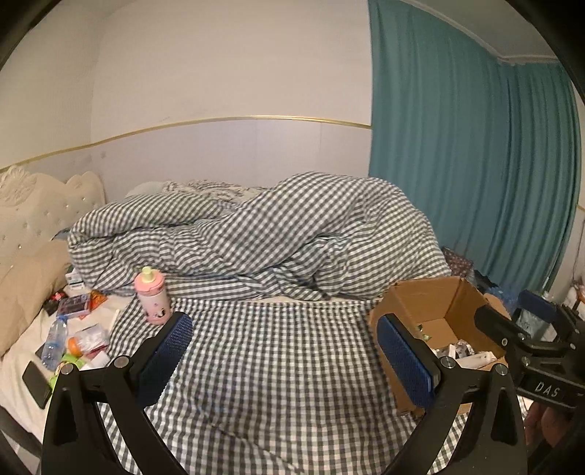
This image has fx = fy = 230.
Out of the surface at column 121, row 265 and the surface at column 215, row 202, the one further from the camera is the surface at column 215, row 202.
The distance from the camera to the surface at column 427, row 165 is 1370 mm.
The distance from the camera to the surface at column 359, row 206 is 633 mm.
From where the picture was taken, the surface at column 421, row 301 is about 491 mm away.
